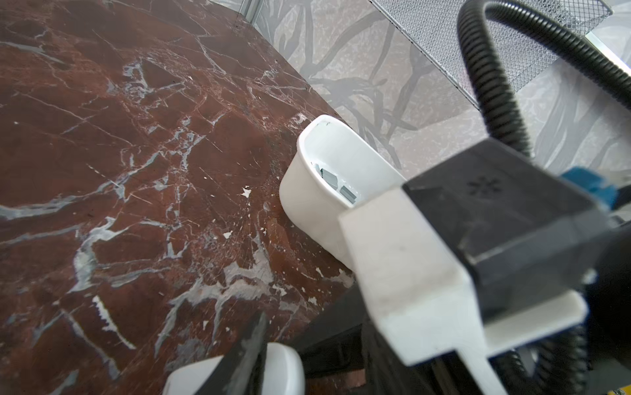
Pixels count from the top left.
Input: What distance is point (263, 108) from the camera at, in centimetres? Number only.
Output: 33.7
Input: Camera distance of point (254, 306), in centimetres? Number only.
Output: 15.5
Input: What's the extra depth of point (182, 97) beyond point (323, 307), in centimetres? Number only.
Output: 5.0
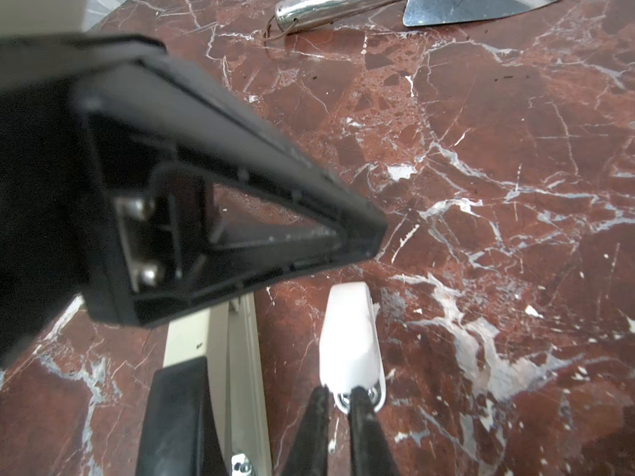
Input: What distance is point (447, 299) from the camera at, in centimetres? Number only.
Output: 16.7
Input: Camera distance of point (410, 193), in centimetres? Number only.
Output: 20.4
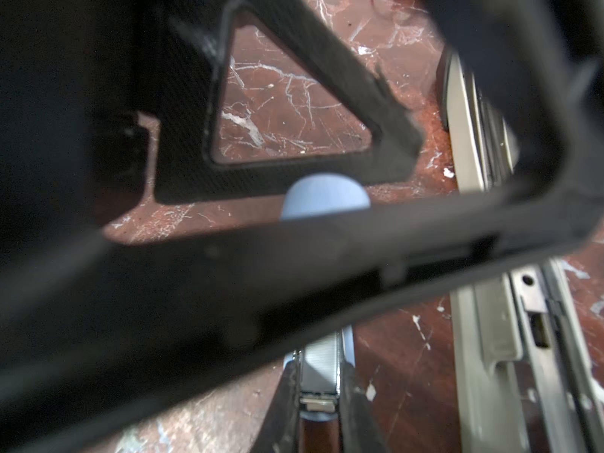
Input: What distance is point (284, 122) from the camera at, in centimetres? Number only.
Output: 17.4
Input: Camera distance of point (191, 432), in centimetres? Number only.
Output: 10.1
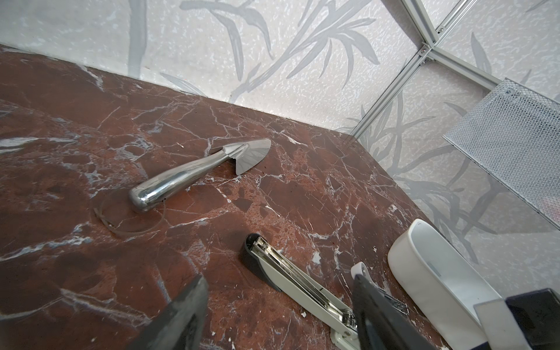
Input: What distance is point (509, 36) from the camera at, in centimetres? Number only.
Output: 56.4
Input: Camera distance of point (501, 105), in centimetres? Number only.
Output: 54.4
